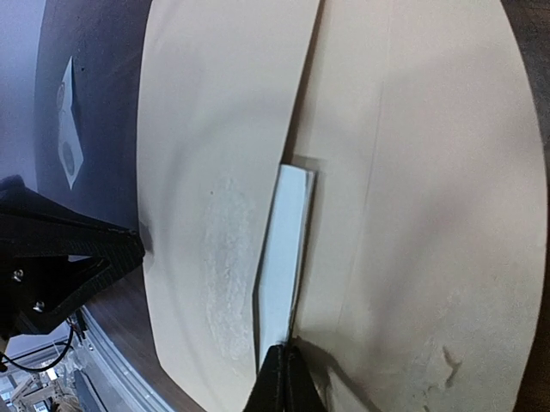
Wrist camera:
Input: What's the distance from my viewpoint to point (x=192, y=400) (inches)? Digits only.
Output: 6.2
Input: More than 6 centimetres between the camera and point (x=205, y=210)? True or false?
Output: true
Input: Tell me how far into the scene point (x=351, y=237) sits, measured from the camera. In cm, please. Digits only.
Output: 7.2
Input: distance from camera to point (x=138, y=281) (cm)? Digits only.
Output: 16.1
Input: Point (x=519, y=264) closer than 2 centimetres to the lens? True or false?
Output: false
